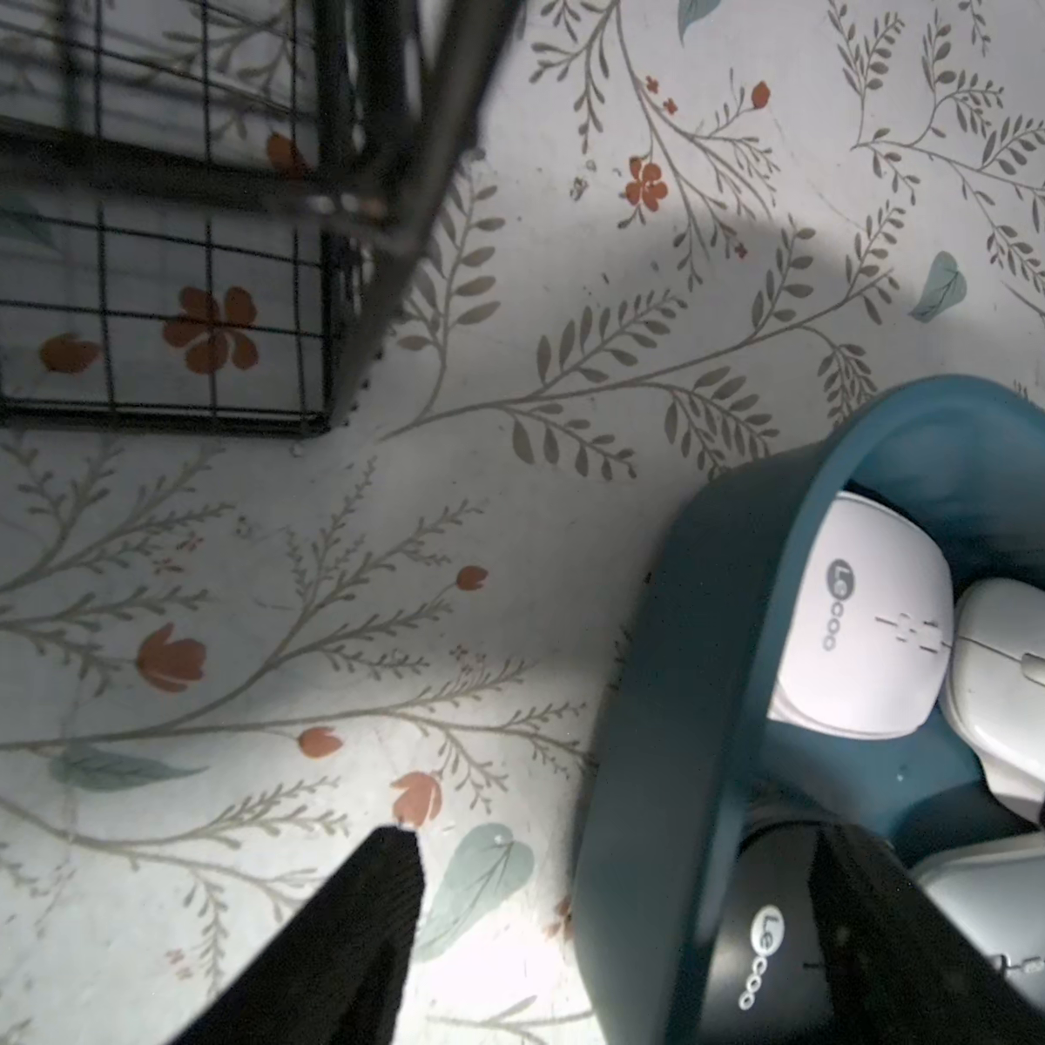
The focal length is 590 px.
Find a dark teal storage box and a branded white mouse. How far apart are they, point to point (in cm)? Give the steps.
Dark teal storage box: at (1030, 509), depth ≈ 15.4 cm
Branded white mouse: at (867, 647), depth ≈ 15.0 cm
Offset across the image ≈ 5.6 cm
Depth offset = 15.4 - 15.0 = 0.4 cm
Straight-line distance = √(offset across the image² + depth offset²) = √(5.6² + 0.4²) = 5.6 cm
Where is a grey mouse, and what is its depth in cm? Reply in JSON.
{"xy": [1007, 890], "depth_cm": 16.8}
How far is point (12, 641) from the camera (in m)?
0.102
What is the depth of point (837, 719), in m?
0.148
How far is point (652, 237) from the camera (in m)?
0.156
